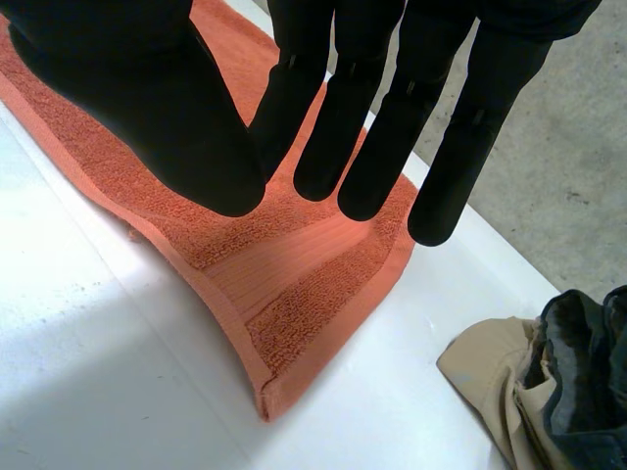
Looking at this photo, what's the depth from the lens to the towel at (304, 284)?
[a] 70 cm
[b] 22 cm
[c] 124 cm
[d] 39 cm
[b] 22 cm
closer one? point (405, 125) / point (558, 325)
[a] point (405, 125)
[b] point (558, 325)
[a] point (405, 125)
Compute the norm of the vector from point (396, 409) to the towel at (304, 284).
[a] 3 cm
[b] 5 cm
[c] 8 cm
[c] 8 cm
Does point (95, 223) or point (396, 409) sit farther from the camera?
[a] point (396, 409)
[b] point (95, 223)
[a] point (396, 409)
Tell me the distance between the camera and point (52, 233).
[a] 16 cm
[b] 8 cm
[a] 16 cm
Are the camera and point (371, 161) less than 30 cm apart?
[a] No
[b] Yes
[b] Yes
